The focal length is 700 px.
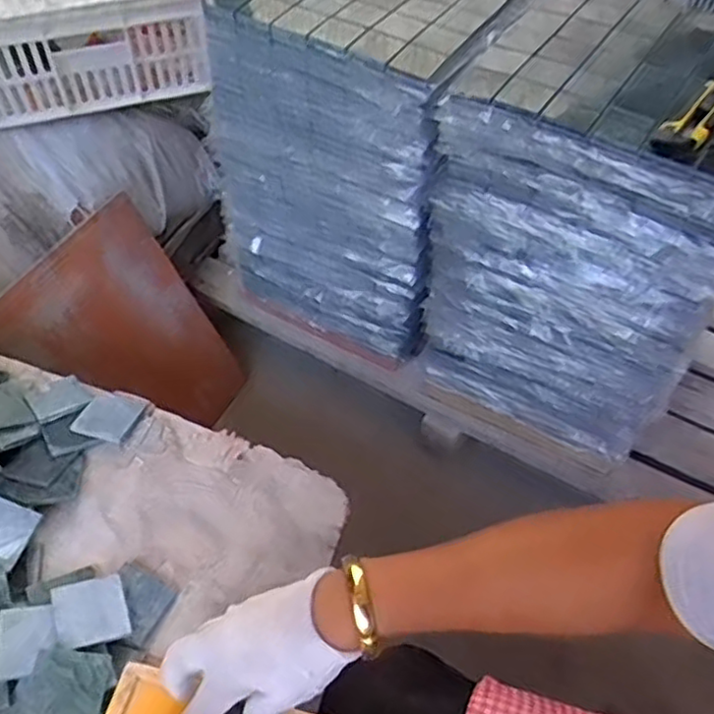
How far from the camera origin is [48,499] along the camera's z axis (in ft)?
1.853

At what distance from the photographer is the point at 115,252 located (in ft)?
3.367

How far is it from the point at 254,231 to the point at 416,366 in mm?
341

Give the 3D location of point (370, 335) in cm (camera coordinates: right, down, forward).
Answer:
(2.2, -3.5, 116.7)

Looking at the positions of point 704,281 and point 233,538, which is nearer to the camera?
point 233,538

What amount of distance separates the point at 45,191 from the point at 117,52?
21.5 centimetres

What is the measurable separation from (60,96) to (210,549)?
0.746 m

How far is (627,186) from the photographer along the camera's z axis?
747 mm

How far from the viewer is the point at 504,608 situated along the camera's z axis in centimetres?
42.7

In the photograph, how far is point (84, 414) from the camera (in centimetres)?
61.9

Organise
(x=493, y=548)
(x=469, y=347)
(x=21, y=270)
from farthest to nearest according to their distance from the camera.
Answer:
(x=469, y=347), (x=21, y=270), (x=493, y=548)

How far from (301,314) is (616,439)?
21.65 inches

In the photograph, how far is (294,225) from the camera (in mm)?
1063

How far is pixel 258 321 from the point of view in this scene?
4.120 feet

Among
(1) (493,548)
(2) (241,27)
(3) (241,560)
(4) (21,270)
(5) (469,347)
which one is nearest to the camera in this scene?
(1) (493,548)

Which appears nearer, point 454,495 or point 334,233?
point 334,233

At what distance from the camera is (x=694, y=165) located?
69.1 centimetres

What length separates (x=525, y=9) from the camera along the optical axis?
3.361ft

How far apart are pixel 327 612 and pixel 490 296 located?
641 mm

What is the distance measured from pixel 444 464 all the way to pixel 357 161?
0.520 m

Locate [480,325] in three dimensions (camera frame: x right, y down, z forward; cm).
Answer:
(18.0, -4.6, 102.0)

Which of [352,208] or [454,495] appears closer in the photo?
[352,208]

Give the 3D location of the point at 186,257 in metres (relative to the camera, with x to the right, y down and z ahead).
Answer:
(-0.306, -0.178, 1.257)
